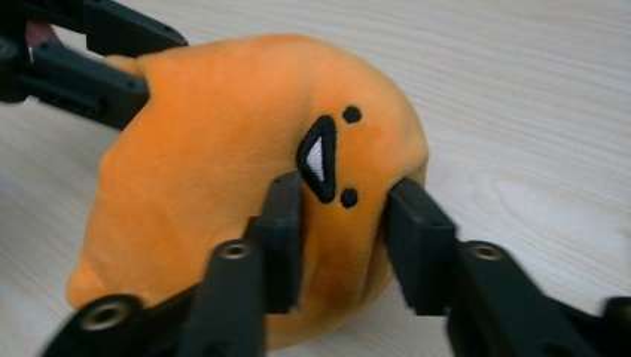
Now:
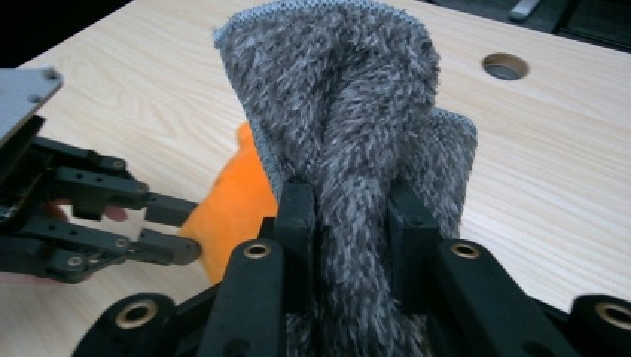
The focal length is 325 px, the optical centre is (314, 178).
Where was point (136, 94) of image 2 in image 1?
hidden
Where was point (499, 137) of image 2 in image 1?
[540, 24]
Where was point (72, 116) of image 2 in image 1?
out of view
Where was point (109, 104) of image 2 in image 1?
hidden
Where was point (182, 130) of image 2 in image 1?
hidden
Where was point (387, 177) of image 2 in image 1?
moved
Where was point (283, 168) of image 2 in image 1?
moved
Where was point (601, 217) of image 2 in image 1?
out of view
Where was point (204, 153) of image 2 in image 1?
hidden
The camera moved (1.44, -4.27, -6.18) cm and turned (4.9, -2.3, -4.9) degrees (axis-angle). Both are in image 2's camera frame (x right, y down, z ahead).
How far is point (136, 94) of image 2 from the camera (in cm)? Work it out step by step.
In image 1: hidden, so can't triangulate
Estimated depth ≈ 39.2 cm
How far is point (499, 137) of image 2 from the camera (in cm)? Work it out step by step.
In image 1: (540, 24)
Lens distortion: small
With the camera's turn undone = (540, 24) rotated by (-4.9, 2.3, 4.9) degrees = (563, 73)
Shift in x = 563 - 499 = 64 px
Pixels from centre = 563 - 314 = 249 px
Depth = (focal length · move right - pixels from centre · move ahead) / shift = (325 · 1.44 - 249 · (-6.18)) / 64 = (468 - (-1538.82)) / 64 = 2006.82 / 64 = 31.4 cm
